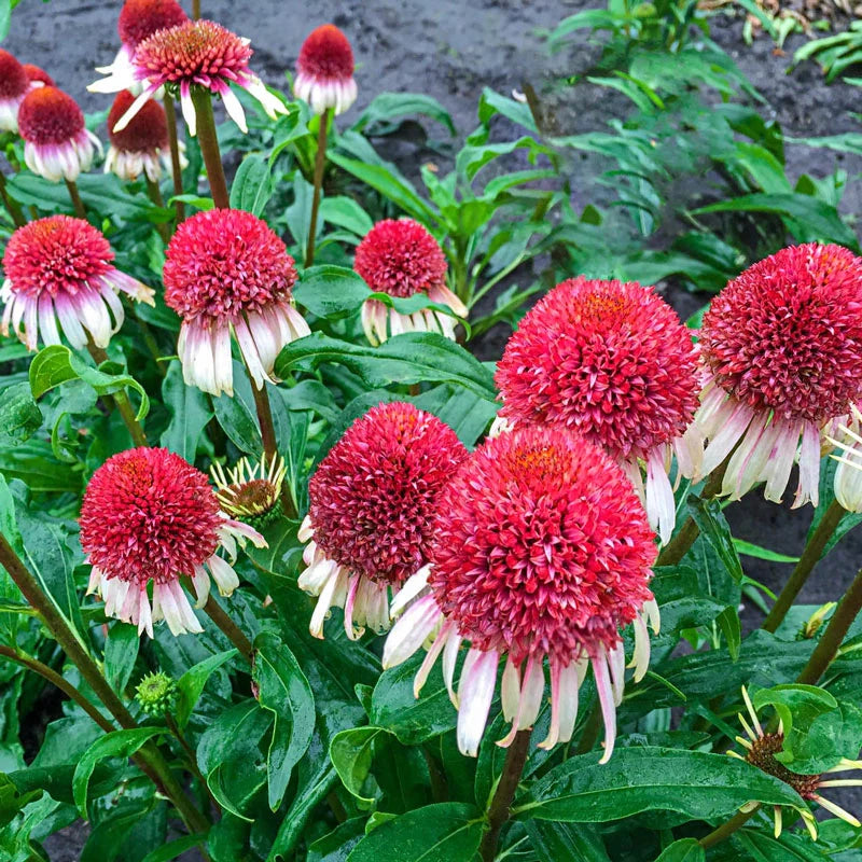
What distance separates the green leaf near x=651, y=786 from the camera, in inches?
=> 14in
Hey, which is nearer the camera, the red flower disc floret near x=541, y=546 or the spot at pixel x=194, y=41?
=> the red flower disc floret near x=541, y=546
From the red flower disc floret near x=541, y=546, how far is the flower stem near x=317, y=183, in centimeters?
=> 40cm
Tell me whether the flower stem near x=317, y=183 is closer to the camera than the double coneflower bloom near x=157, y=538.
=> no
